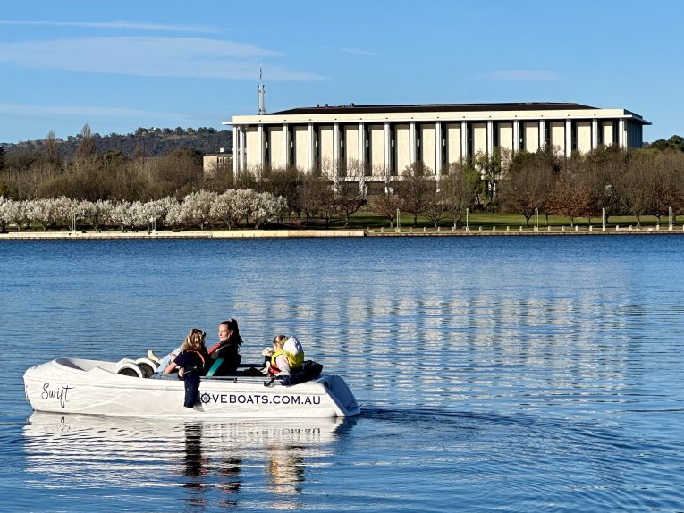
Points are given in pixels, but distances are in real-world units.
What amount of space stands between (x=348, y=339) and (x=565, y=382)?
1263cm

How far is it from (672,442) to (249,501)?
7869mm

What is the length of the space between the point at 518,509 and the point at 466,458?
12.4 feet

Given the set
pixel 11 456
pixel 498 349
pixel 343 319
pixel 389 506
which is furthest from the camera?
pixel 343 319

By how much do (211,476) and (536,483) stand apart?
15.4 feet

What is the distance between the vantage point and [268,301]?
204 feet

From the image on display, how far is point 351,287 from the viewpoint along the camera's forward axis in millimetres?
74625

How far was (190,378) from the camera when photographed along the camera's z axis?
24097 millimetres

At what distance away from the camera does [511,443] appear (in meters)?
22.7

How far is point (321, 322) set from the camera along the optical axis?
164 feet

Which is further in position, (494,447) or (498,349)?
(498,349)

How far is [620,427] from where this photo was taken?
24.4 metres

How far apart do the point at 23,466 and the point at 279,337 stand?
536cm

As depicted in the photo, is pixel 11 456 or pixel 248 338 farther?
pixel 248 338

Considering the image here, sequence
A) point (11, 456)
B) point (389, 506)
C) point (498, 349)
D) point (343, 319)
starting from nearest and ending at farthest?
1. point (389, 506)
2. point (11, 456)
3. point (498, 349)
4. point (343, 319)

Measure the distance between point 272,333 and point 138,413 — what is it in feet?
63.2

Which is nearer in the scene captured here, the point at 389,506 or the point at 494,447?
the point at 389,506

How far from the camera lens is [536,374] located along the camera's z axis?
108 feet

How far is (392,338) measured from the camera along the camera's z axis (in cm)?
4322

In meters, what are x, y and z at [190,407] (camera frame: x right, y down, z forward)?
(-2.68, 2.68, 24.35)

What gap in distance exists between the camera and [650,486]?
19.0 metres

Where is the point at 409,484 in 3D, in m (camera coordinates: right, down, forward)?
(0.93, 3.18, 19.20)

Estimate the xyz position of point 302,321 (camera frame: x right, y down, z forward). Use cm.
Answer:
(-143, 236, 5040)
